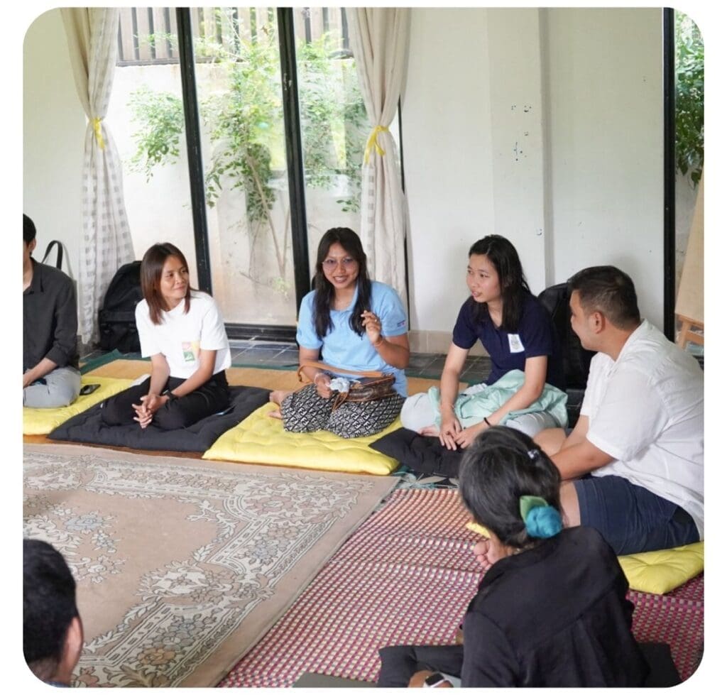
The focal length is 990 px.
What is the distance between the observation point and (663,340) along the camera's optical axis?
8.70 ft

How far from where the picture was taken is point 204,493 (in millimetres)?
3439

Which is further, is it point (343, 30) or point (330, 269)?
point (343, 30)

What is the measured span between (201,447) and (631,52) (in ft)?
9.31

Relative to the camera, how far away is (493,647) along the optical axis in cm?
165

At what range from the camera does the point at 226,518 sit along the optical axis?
323 centimetres

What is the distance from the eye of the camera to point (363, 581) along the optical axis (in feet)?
9.00

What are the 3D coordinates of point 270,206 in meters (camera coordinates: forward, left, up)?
(5.73, 0.54, 0.82)

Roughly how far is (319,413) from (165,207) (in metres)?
2.53

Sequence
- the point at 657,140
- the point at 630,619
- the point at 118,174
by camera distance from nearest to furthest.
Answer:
1. the point at 630,619
2. the point at 657,140
3. the point at 118,174

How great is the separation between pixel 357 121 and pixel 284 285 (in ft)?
3.53

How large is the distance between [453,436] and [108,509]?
4.03 feet

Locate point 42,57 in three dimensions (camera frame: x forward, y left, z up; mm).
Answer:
(5926, 1915, 1727)

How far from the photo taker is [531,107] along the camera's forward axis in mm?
4887

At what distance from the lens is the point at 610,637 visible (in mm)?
1736

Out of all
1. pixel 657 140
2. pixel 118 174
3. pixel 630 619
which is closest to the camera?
pixel 630 619

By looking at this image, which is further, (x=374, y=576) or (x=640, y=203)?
(x=640, y=203)

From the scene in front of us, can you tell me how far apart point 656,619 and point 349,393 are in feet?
5.58

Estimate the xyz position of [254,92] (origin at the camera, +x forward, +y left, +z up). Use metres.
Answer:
(5.56, 0.61, 1.43)

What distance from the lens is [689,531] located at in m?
2.72

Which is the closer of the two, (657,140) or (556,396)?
(556,396)

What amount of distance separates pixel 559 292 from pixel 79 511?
7.67 feet

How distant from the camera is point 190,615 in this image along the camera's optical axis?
2611 mm
